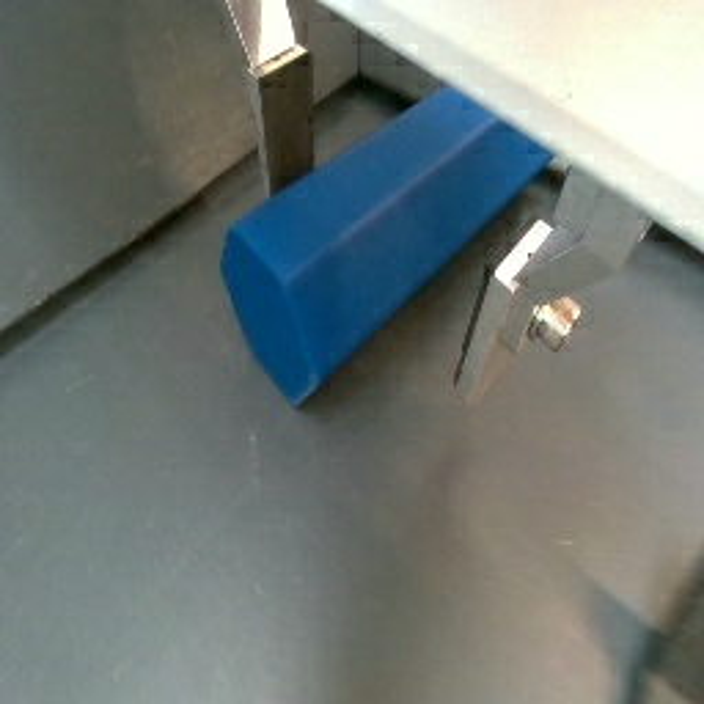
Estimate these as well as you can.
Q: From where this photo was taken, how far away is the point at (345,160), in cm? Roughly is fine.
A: 15 centimeters from the camera.
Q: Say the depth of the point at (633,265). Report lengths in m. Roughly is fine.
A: Looks like 0.19 meters.
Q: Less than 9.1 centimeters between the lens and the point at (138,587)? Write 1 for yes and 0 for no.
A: 0
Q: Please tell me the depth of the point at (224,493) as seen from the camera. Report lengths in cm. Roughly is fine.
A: I'd say 13 centimeters.
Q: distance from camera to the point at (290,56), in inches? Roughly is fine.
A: Roughly 5 inches from the viewpoint.
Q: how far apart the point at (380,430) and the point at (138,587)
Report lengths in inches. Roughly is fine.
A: About 3 inches, straight-line.
